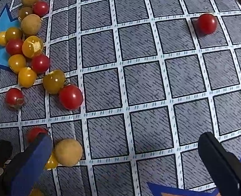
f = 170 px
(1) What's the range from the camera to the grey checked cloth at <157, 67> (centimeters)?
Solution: 15.8 cm.
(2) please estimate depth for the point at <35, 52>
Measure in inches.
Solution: 6.5 in.
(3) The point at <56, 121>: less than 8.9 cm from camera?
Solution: No.
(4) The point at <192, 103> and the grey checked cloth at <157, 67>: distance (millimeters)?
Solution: 47 mm.
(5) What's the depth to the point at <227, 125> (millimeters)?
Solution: 140 mm.
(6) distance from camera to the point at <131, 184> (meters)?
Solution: 0.144 m.
